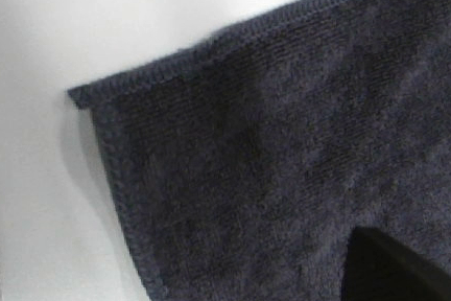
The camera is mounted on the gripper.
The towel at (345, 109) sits 3 inches from the gripper's fingertips.
